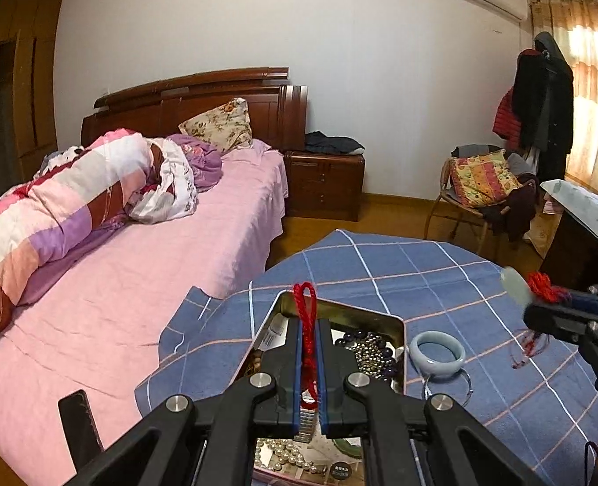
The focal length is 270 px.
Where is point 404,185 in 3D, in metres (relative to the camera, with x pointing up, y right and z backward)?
(0.498, 0.896, -2.153)

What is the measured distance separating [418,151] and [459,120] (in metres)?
0.485

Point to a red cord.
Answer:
(304, 300)

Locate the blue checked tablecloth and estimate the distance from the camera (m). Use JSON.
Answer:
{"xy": [390, 261], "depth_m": 0.439}

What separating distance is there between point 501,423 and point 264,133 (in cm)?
188.5

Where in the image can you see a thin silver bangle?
(447, 388)

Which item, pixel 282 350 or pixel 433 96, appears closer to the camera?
pixel 282 350

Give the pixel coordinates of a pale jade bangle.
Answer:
(436, 354)

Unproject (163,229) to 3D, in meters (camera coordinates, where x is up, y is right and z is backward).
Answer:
(0.048, -0.448, -0.821)

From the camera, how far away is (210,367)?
0.846 feet

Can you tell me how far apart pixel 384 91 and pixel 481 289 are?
189.9 cm

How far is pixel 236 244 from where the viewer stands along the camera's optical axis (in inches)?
31.17

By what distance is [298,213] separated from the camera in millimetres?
1880

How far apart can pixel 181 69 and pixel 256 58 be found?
0.608 m

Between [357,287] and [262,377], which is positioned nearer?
[262,377]

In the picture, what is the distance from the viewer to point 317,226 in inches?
71.06

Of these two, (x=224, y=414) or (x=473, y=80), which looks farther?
(x=473, y=80)

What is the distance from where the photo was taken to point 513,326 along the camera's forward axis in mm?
307

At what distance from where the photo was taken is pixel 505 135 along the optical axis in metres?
1.487

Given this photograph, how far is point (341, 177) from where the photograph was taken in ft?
5.737

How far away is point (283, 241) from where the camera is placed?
1.627 m
